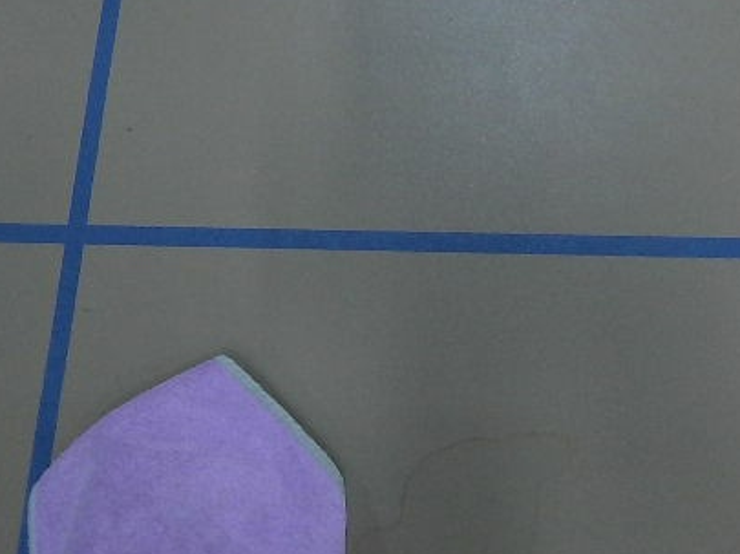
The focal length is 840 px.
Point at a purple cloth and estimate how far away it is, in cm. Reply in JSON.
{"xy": [189, 522], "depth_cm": 33.9}
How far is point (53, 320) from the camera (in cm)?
41.8
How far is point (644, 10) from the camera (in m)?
0.432
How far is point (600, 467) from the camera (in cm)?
38.0
